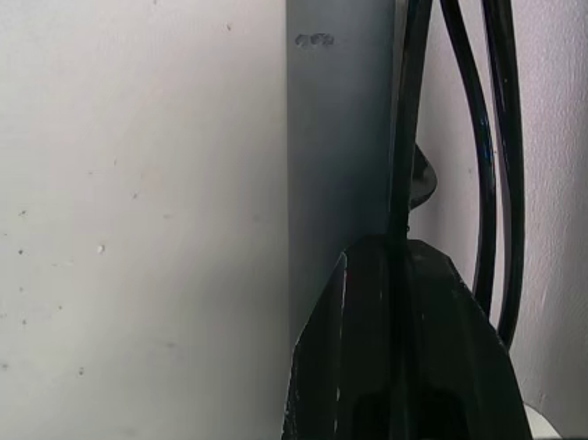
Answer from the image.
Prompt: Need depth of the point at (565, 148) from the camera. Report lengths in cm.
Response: 15.1 cm

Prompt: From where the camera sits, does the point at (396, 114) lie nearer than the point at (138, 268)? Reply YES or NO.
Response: YES

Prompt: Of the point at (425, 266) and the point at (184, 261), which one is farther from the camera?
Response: The point at (184, 261)

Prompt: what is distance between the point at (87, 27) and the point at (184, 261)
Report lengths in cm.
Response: 6.1 cm

